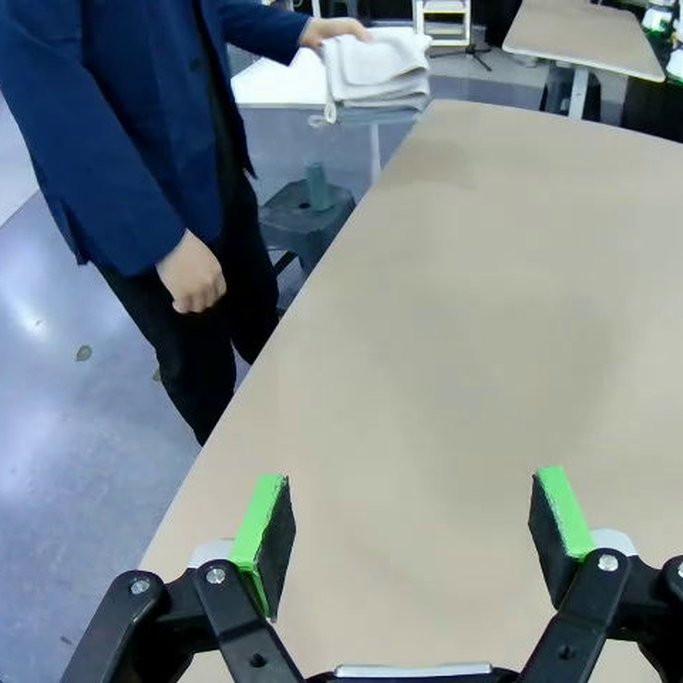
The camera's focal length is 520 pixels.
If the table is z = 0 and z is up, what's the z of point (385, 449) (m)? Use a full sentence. Point (385, 449) is 0.000 m above the table.
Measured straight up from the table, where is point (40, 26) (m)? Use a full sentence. Point (40, 26) is 0.406 m above the table.
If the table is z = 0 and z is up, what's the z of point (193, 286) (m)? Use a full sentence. Measured up from the table, point (193, 286) is at 0.070 m.
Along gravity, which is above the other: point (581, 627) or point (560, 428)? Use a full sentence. The one that's higher is point (581, 627).
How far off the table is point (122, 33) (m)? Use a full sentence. Point (122, 33) is 0.351 m above the table.
